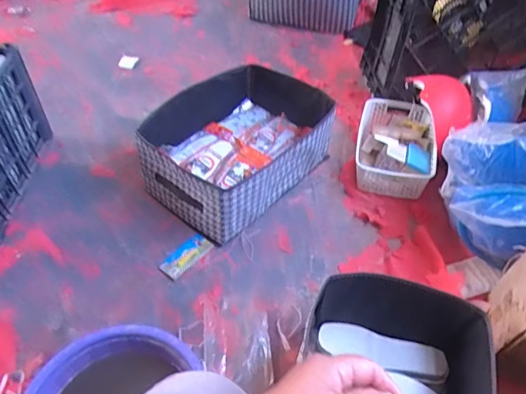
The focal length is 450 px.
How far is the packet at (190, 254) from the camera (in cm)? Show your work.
Opposite edges: (164, 273), (206, 238)
Physical size ≈ 12.3 cm
Size in pixels = √((206 − 164)² + (273 − 238)²) = 55 px
Distance = focal length × physical size / size in pixels = 450 × 12.3 / 55 = 100.6 cm
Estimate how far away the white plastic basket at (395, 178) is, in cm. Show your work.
Opposite edges: (394, 99), (394, 197)
Physical size ≈ 26.5 cm
Size in pixels = 197 − 99 = 98 px
Distance = focal length × physical size / size in pixels = 450 × 26.5 / 98 = 121.7 cm
